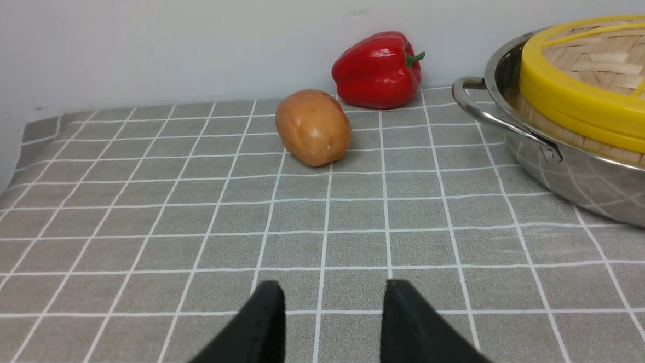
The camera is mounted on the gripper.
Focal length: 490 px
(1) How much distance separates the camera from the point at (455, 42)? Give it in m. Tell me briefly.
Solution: Measured from the camera, the point at (455, 42) is 0.54 m away.
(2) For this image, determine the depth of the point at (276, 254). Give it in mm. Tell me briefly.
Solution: From the lens, the point at (276, 254) is about 361 mm away.
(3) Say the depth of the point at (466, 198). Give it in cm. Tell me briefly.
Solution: From where the picture was taken, the point at (466, 198) is about 40 cm away.
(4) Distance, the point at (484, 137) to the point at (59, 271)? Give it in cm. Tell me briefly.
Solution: distance from the point at (484, 137) to the point at (59, 271) is roughly 38 cm
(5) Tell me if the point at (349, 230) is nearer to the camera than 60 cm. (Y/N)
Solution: Y.
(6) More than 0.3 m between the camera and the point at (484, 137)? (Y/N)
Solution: Y.
